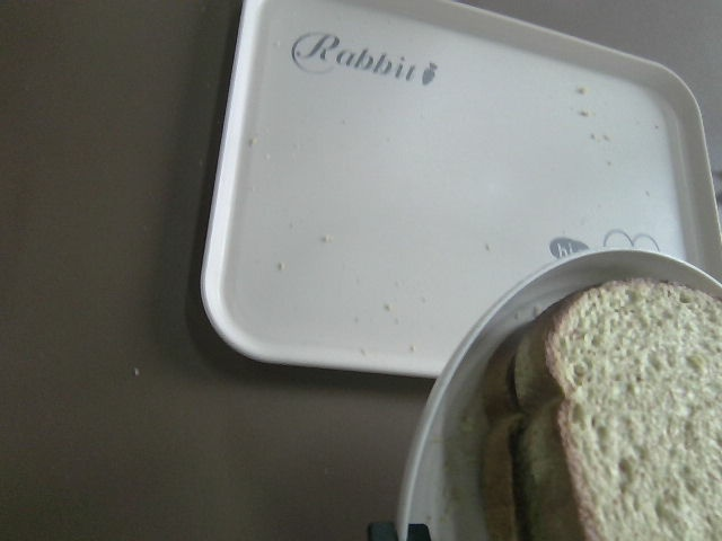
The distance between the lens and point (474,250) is 290mm.
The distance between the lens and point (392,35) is 316mm.
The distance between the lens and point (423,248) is 282mm.
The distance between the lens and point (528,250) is 300mm.
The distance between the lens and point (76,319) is 230mm.
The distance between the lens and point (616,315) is 170mm.
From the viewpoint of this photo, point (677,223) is 336mm away.
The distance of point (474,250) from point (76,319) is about 200mm.
